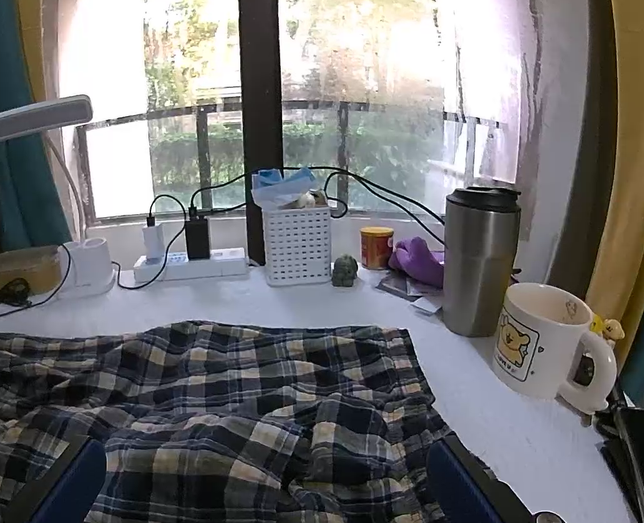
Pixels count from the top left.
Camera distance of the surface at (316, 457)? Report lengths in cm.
19.0 centimetres.
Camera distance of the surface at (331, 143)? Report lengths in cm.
213.1 centimetres.
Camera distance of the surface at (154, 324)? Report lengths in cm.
44.7 centimetres.
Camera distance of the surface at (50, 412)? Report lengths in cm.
20.8 centimetres.
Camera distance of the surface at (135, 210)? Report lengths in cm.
211.9 centimetres.
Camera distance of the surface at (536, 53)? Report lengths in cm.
58.8 centimetres.
